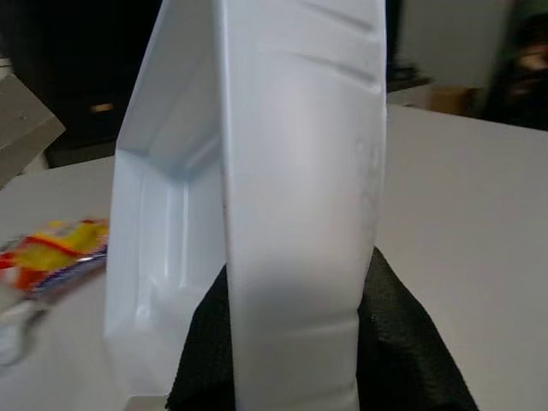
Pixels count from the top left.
> Camera-wise, the point at (26,372) or the point at (334,384), which is closer?
The point at (334,384) sits closer.
> Estimate the camera's range to the point at (229,337). A rough figure will do.
About 6 cm.
> Depth check: which is nearer the camera, the point at (471,128) or the point at (28,306)?
The closer one is the point at (28,306).
> Estimate how far from the lens the point at (21,356) is. A rough figure will do.
Looks like 23 cm.
